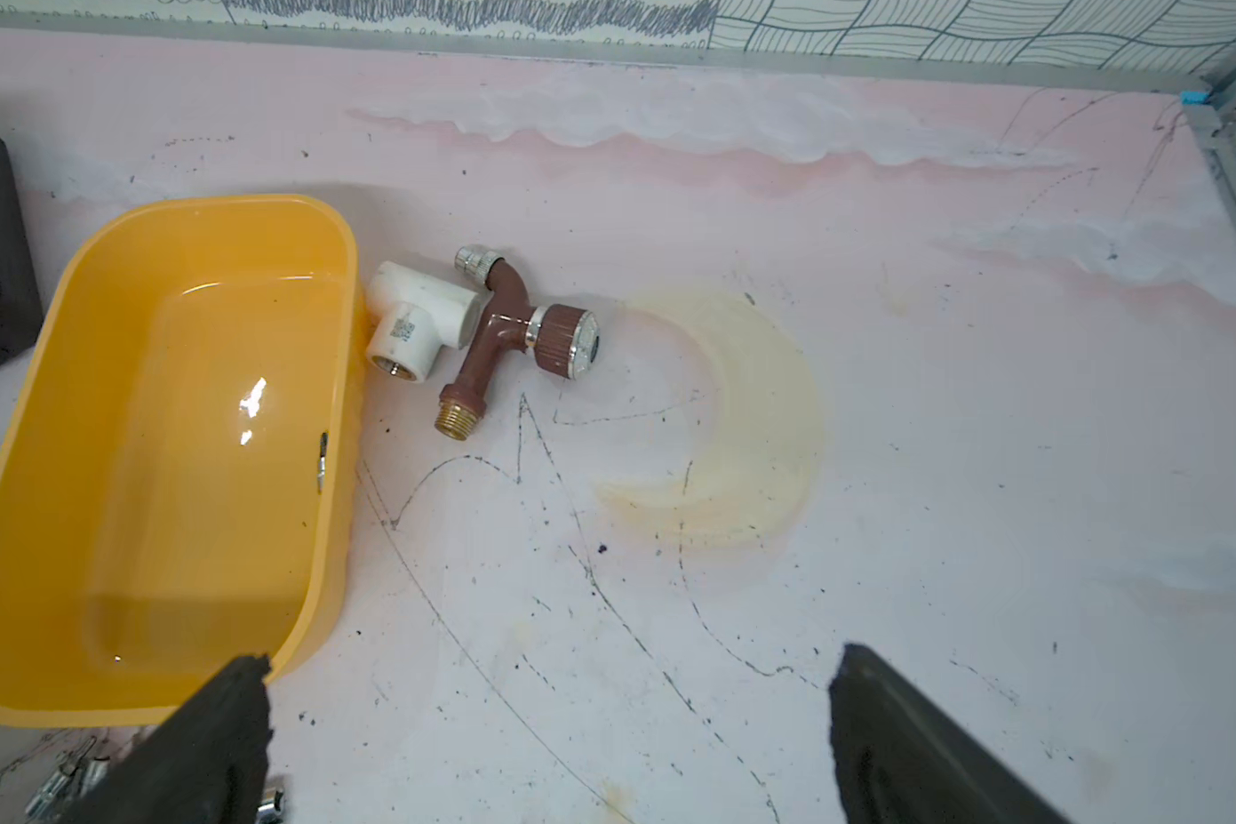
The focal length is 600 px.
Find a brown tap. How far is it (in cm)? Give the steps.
Pixel: (560, 328)
Edges: (471, 343), (594, 358)
Size in the image = √((594 - 471)² + (358 - 343)²) = 124 px
Real size ≈ 7.2 cm
Distance = focal length · real size / size in the image = 600 · 7.2 / 124 = 34.8 cm
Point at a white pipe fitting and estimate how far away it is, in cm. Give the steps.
Pixel: (423, 310)
Edges: (397, 377), (431, 277)
Size in the image = √((431 - 397)² + (377 - 277)²) = 106 px
Real size ≈ 5.8 cm
Distance = focal length · real size / size in the image = 600 · 5.8 / 106 = 32.8 cm
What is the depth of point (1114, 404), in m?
0.341
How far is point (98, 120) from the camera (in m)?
0.463
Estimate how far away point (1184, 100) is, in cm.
45.0
